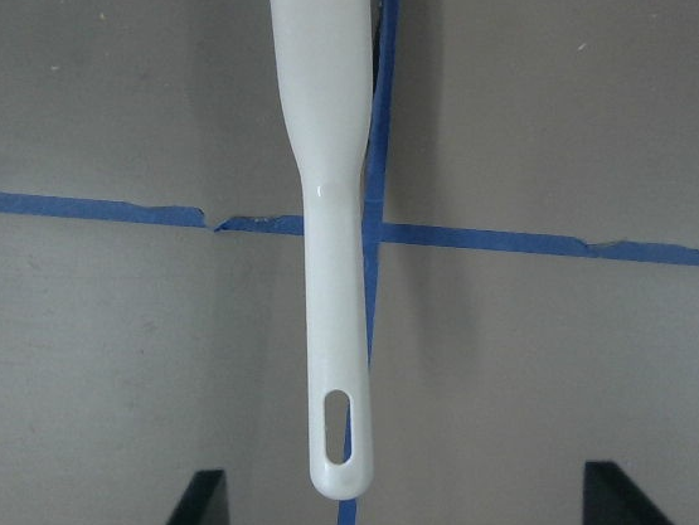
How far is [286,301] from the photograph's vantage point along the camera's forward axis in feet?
0.89

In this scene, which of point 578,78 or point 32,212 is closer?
point 578,78

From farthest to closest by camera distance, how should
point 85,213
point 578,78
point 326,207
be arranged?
1. point 85,213
2. point 578,78
3. point 326,207

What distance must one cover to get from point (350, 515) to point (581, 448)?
117 millimetres

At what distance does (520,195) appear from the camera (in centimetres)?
25.8

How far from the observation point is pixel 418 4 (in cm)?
24.4

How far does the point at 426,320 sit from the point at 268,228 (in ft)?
0.27

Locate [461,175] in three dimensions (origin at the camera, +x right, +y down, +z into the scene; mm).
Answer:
(49, -38, 257)

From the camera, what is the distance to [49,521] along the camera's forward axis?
299 millimetres

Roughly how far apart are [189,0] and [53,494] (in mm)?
247

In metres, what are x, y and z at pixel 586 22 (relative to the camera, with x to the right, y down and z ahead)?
(0.099, -0.101, 0.244)

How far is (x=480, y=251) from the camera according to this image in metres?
0.26

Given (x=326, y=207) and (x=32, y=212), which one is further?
(x=32, y=212)

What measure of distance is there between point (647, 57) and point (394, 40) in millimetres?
107

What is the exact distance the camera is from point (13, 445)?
0.959ft

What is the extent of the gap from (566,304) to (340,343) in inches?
4.86

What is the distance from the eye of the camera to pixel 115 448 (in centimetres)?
29.0

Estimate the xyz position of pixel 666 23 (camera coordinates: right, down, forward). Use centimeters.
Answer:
(13.3, -10.0, 24.3)

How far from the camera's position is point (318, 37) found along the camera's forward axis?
20.1 centimetres

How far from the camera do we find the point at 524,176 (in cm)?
25.6

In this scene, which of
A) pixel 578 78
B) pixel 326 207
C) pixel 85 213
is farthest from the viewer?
pixel 85 213

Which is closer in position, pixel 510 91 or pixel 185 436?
pixel 510 91

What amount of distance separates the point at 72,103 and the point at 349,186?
14.2 cm
